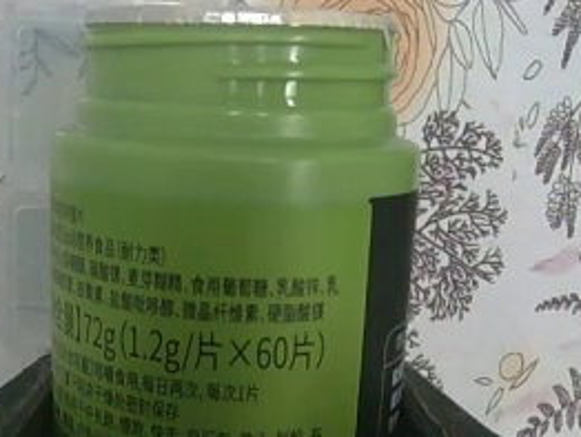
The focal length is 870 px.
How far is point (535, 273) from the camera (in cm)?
21.3
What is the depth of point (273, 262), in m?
0.096
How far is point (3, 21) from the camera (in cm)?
15.6
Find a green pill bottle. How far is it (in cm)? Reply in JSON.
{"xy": [238, 174], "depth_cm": 9.4}
